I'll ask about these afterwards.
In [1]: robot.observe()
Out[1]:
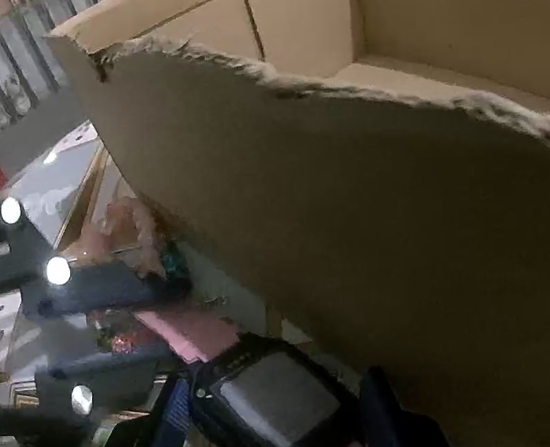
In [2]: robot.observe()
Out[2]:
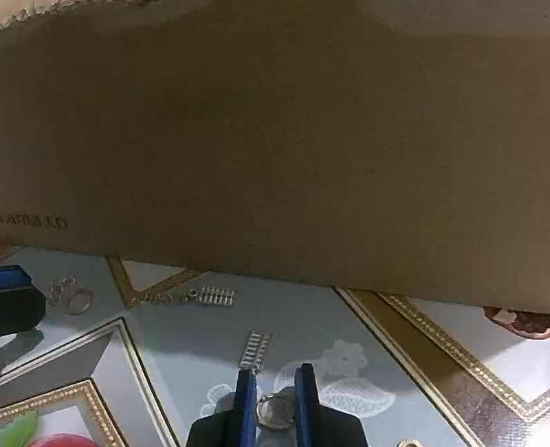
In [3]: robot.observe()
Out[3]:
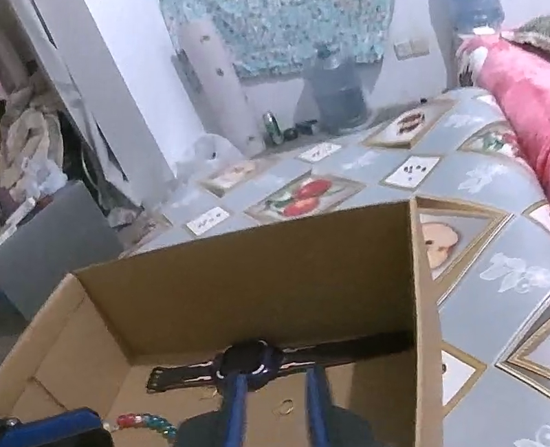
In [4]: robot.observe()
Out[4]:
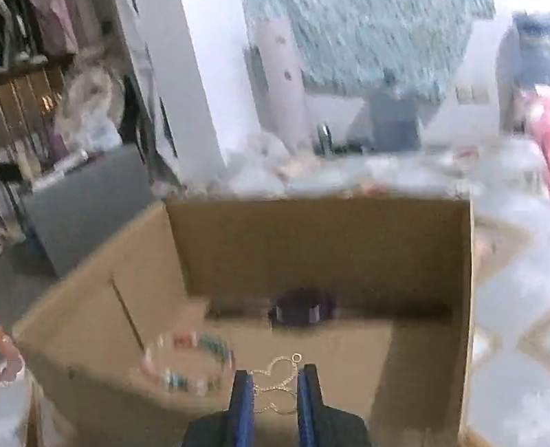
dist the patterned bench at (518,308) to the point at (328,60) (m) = 2.138
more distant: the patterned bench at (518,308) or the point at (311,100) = point at (311,100)
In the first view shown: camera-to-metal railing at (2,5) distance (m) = 1.780
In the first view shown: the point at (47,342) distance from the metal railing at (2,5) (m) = 2.497
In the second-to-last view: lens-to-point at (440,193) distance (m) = 0.416
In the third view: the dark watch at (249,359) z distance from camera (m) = 0.315
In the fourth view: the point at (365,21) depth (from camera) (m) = 2.033
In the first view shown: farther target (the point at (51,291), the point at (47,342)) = point at (47,342)
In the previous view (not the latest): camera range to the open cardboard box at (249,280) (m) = 0.304
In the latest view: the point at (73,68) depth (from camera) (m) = 2.182
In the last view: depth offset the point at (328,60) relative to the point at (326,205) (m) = 1.857
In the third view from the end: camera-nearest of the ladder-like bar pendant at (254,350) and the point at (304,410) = point at (304,410)
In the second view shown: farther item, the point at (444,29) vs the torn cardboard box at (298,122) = torn cardboard box at (298,122)
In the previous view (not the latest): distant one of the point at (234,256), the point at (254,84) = point at (254,84)
